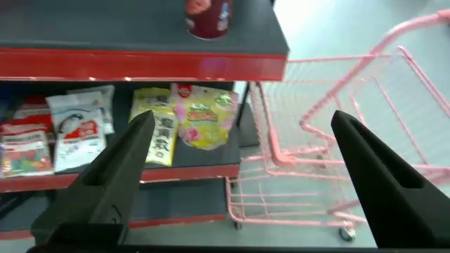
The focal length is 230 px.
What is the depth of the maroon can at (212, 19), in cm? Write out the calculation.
Actual size ≈ 5.8 cm
Endpoints: (186, 19), (229, 19)
Size in pixels = 229 - 186 = 43 px
Distance = focal length * actual size / size in pixels = 230 * 5.8 / 43 = 31.0 cm
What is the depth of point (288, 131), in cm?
143.9
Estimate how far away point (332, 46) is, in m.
1.971
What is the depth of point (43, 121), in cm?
63.7
